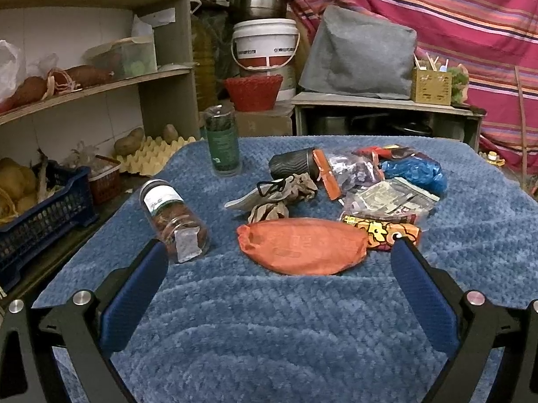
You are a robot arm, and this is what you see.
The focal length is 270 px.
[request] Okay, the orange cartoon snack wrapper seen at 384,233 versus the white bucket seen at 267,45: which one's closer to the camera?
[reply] The orange cartoon snack wrapper, I think.
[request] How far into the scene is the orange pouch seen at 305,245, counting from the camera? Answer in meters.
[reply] Approximately 0.278 meters.
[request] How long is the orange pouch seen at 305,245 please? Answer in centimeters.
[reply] It measures roughly 13.9 centimeters.
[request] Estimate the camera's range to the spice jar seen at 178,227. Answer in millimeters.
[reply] About 284 millimeters.
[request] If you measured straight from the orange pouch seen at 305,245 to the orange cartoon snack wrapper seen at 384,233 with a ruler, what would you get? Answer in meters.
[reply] Approximately 0.091 meters.
